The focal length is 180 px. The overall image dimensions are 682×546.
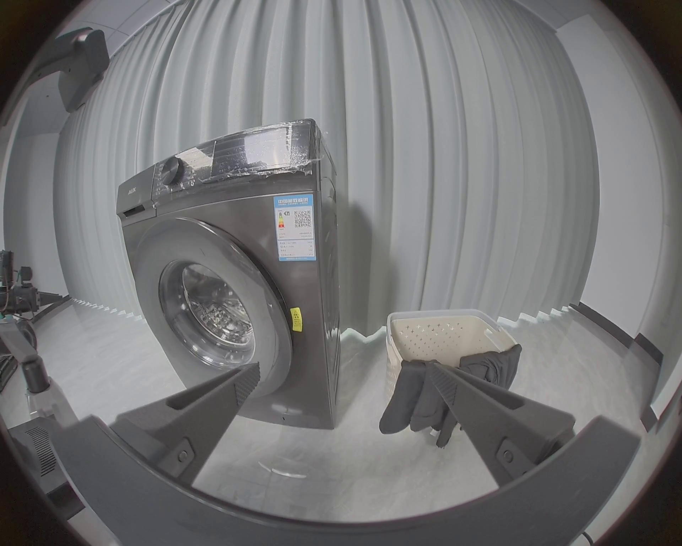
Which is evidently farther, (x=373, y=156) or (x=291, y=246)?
(x=373, y=156)

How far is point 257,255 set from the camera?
1.034 feet

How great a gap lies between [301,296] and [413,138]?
83.2 centimetres

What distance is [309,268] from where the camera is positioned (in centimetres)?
31.9

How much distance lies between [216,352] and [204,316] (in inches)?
4.68

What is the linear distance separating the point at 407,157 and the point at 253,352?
93.2cm

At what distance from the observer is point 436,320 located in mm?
603

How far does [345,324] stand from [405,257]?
0.468 metres

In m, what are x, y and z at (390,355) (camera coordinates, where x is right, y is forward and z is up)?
(0.140, 0.487, -0.233)

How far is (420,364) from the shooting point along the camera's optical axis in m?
0.373

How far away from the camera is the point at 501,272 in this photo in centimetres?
85.5

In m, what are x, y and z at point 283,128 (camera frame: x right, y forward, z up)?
(-0.093, 0.244, 0.232)

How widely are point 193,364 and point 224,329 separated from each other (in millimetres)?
149

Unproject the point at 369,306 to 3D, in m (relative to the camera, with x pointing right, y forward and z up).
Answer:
(0.144, 0.914, -0.171)

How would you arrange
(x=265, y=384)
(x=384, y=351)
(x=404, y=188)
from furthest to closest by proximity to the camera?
(x=384, y=351) > (x=404, y=188) > (x=265, y=384)

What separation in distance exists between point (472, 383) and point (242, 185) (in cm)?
36.4

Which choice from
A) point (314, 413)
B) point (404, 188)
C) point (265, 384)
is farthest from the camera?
point (404, 188)

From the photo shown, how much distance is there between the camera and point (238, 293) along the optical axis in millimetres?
321

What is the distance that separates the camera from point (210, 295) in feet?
1.499

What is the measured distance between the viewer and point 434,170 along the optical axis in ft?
2.475

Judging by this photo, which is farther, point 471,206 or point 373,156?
point 471,206

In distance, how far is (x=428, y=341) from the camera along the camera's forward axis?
0.630 m

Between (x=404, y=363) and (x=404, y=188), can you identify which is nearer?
(x=404, y=363)
